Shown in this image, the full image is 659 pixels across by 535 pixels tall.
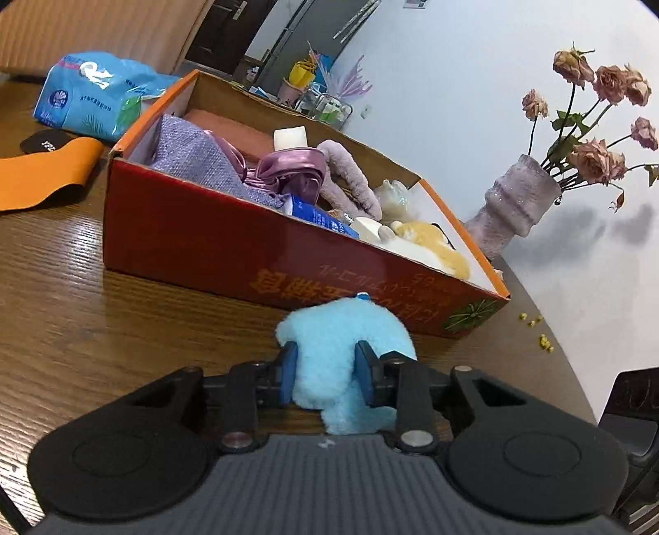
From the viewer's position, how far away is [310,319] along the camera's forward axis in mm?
161

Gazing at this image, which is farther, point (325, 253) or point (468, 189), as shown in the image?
point (468, 189)

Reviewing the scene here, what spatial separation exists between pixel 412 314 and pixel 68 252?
0.241m

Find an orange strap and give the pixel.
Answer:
[41,173]

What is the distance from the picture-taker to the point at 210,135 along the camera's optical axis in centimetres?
15.8

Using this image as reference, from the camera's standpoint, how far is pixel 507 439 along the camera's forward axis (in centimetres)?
5.2

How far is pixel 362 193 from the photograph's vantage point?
31.0cm

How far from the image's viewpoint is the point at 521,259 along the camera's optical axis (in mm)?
734

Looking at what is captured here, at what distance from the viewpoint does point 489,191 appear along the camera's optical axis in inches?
23.35

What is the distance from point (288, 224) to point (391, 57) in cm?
201.7

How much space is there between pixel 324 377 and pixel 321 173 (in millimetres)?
151

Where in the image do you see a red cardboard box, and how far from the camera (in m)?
[197,234], 0.136 m

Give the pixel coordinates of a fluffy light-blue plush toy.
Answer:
(346, 329)

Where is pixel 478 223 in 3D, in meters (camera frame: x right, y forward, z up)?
(0.334, 0.618, 0.114)

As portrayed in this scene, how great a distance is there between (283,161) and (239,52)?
4439mm

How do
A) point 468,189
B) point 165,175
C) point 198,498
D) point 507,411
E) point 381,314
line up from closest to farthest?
point 198,498 < point 507,411 < point 165,175 < point 381,314 < point 468,189

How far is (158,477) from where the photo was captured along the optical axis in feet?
0.137

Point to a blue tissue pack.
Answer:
(90, 95)

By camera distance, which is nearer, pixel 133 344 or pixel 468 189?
pixel 133 344

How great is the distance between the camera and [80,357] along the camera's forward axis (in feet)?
0.335

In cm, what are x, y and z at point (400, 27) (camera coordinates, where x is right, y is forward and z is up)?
(49.2, 155.1, 168.8)
